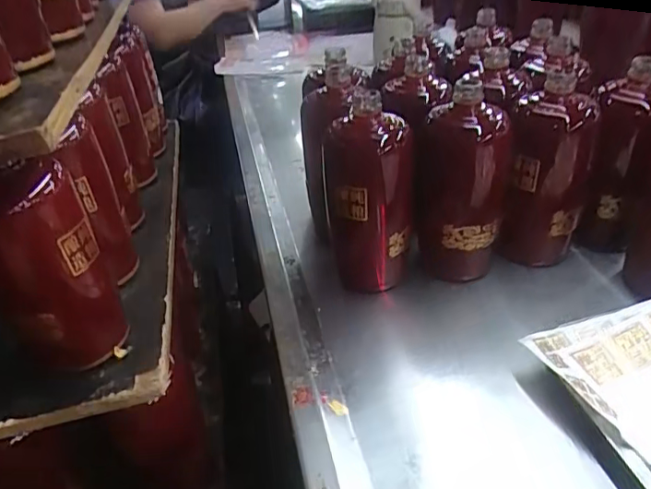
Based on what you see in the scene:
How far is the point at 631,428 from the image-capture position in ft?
1.236

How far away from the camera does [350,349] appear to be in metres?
0.473

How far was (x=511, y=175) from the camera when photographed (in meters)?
0.524

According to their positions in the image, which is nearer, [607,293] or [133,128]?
[607,293]

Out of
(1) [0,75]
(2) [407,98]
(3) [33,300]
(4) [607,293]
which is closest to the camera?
(1) [0,75]

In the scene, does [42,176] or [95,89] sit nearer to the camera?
[42,176]

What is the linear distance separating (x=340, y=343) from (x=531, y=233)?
23.3cm

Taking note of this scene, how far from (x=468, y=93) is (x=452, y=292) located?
0.189 m

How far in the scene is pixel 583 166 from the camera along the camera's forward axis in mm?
526

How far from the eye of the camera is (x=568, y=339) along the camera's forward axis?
44.1 cm

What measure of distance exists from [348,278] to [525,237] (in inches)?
7.39

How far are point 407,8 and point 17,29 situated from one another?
0.925m

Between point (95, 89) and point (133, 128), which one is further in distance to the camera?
point (133, 128)

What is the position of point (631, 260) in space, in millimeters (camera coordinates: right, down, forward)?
(302, 16, 528)

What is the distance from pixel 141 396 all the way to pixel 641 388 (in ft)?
1.259

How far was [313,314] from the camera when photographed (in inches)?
20.42

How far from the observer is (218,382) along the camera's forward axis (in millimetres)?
693

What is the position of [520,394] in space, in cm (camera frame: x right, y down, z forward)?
(15.6, 12.0, 42.6)

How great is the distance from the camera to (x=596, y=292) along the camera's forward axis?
1.727 ft

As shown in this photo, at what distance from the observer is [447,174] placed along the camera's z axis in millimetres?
533

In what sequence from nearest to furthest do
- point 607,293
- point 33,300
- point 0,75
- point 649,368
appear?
point 0,75, point 649,368, point 33,300, point 607,293

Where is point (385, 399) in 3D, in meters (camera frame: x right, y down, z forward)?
(0.049, 0.124, 0.431)

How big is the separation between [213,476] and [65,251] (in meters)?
0.285
